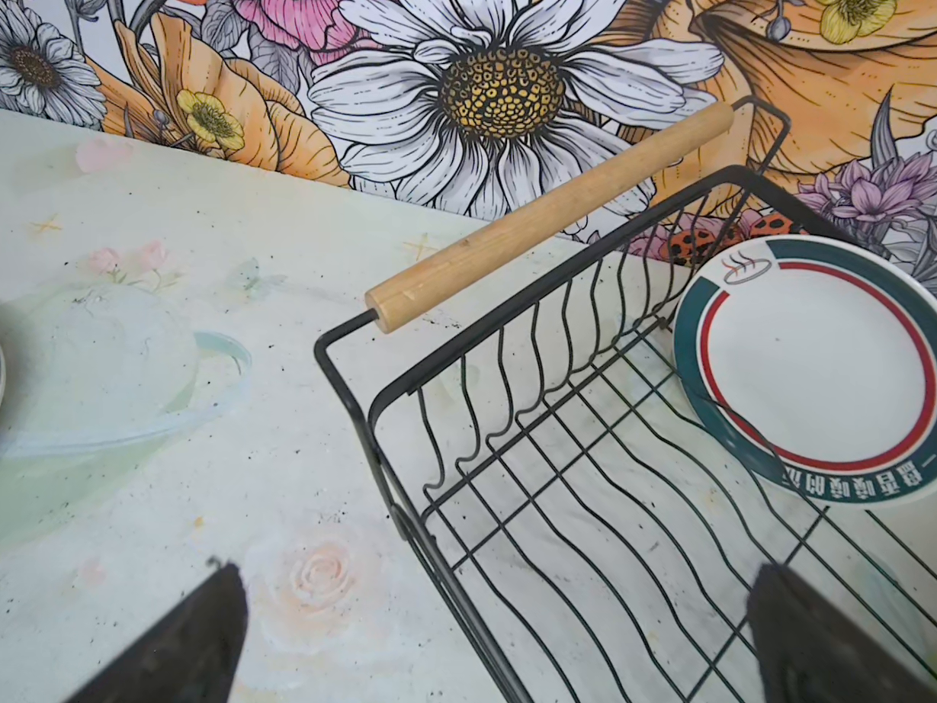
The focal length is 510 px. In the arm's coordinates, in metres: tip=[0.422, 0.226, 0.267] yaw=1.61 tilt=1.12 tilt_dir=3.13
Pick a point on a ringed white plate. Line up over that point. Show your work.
Ringed white plate: at (819, 372)
Where the gripper would land: (450, 678)
Offset right in the picture ≈ 0.233 m
Offset up in the picture ≈ 0.149 m
Picture right, in the arm's axes = (cos(yaw), sin(yaw)) = (cos(1.61), sin(1.61)) = (-0.039, 0.999)
Picture up, in the arm's axes = (-sin(yaw), cos(yaw)) = (-0.999, -0.039)
Move = offset right * picture right + offset up * picture up = 0.233 * (-0.039, 0.999) + 0.149 * (-0.999, -0.039) = (-0.158, 0.227) m
Goal = tip + move = (0.422, 0.226) + (-0.158, 0.227) = (0.264, 0.453) m
Distance to move = sqrt((-0.158)^2 + 0.227^2) = 0.277 m
Lined up before moving (within 0.02 m)? 0.277 >= 0.02, so no
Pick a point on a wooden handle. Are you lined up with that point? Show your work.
Wooden handle: at (550, 214)
Where the gripper would land: (450, 678)
Offset right in the picture ≈ 0.034 m
Offset up in the picture ≈ 0.162 m
Picture right, in the arm's axes = (cos(yaw), sin(yaw)) = (cos(1.61), sin(1.61)) = (-0.039, 0.999)
Picture up, in the arm's axes = (-sin(yaw), cos(yaw)) = (-0.999, -0.039)
Move = offset right * picture right + offset up * picture up = 0.034 * (-0.039, 0.999) + 0.162 * (-0.999, -0.039) = (-0.163, 0.028) m
Goal = tip + move = (0.422, 0.226) + (-0.163, 0.028) = (0.259, 0.254) m
Distance to move = sqrt((-0.163)^2 + 0.028^2) = 0.165 m
Lined up (within 0.02 m)? 0.165 >= 0.02, so no
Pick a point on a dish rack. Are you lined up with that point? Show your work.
Dish rack: at (573, 475)
Where the gripper would land: (450, 678)
Offset right in the picture ≈ 0.084 m
Offset up in the picture ≈ 0.113 m
Picture right, in the arm's axes = (cos(yaw), sin(yaw)) = (cos(1.61), sin(1.61)) = (-0.039, 0.999)
Picture up, in the arm's axes = (-sin(yaw), cos(yaw)) = (-0.999, -0.039)
Move = offset right * picture right + offset up * picture up = 0.084 * (-0.039, 0.999) + 0.113 * (-0.999, -0.039) = (-0.116, 0.080) m
Goal = tip + move = (0.422, 0.226) + (-0.116, 0.080) = (0.306, 0.306) m
Distance to move = sqrt((-0.116)^2 + 0.080^2) = 0.141 m
Lined up (within 0.02 m)? 0.141 >= 0.02, so no
